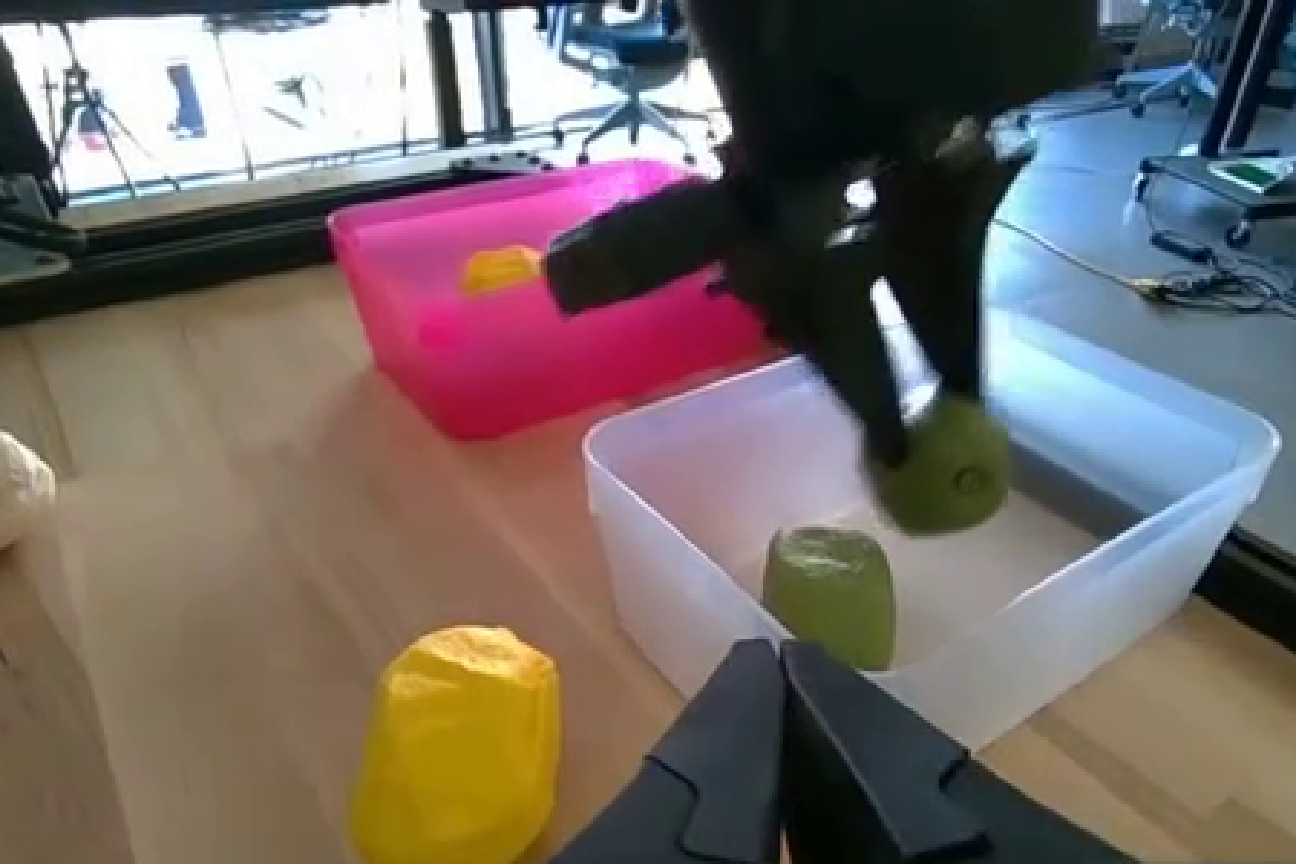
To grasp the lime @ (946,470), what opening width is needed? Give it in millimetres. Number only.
44
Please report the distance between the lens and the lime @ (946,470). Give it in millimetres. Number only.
282
